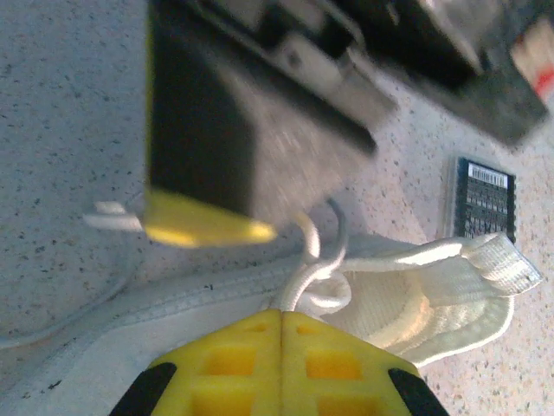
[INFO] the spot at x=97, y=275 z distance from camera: 19.0 centimeters.
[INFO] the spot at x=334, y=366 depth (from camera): 7.2 centimeters.
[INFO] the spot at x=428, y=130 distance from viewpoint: 27.0 centimeters.
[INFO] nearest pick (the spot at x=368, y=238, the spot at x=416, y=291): The spot at x=416, y=291.
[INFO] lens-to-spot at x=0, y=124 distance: 20.2 centimeters.
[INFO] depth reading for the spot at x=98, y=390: 14.7 centimeters.
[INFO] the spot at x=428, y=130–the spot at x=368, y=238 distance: 11.0 centimeters.
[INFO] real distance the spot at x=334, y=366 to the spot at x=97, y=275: 16.5 centimeters.
